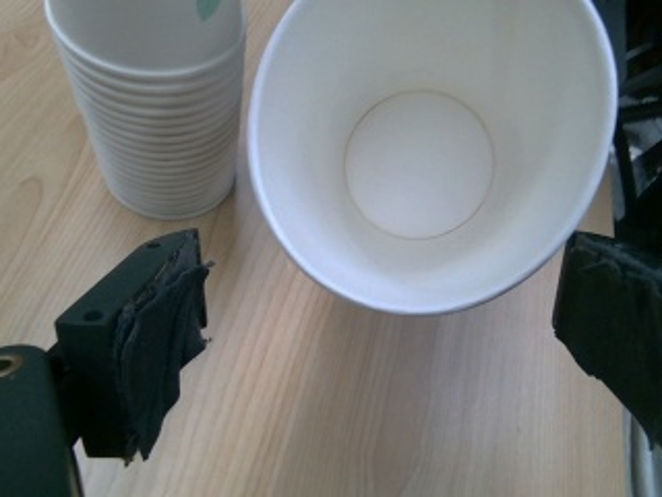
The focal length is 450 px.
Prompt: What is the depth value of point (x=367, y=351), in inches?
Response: around 9.2 inches

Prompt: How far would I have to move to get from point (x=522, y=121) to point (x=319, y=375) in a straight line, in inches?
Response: around 5.9 inches

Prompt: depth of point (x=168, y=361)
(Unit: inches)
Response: around 3.2 inches

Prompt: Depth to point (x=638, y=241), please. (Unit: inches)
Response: around 14.3 inches

